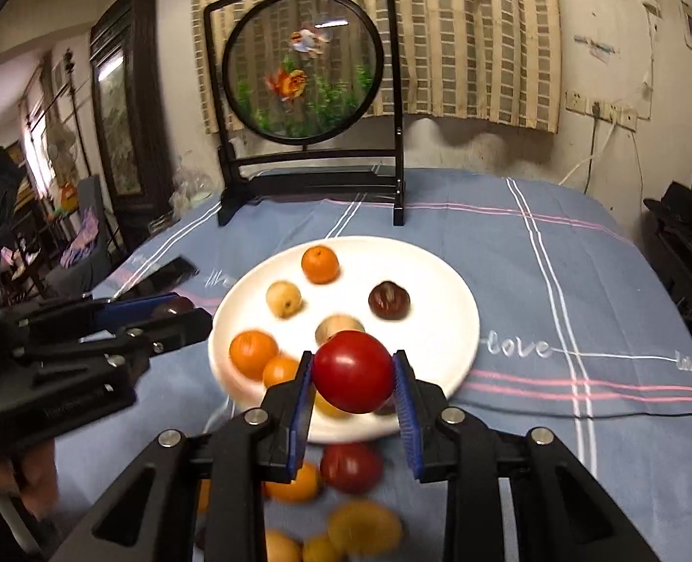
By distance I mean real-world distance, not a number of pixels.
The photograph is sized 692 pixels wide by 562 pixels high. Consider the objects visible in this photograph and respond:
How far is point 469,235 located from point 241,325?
32.6 cm

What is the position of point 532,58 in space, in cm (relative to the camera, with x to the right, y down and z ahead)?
(57.7, -70.4, 60.9)

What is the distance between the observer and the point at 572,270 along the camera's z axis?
0.309 m

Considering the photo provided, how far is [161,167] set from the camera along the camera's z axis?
4.272ft

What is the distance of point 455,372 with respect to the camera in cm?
21.1

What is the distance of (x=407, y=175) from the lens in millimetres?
628

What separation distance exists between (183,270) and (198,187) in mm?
1181

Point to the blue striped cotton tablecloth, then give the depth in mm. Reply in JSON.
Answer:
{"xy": [555, 278], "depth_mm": 306}

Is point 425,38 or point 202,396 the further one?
point 425,38

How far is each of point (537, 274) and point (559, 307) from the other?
60 millimetres

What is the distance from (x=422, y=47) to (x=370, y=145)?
434 millimetres

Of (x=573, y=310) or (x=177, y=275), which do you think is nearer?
(x=573, y=310)

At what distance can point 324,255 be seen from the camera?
339 millimetres

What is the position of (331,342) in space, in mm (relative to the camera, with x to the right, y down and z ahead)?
(-5, 22, 109)

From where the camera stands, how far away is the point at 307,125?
475 millimetres

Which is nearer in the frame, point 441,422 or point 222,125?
point 441,422

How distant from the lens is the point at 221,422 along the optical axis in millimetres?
219

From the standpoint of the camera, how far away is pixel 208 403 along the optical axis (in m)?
0.236

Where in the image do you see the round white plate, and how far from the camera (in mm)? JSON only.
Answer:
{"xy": [458, 307], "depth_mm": 272}
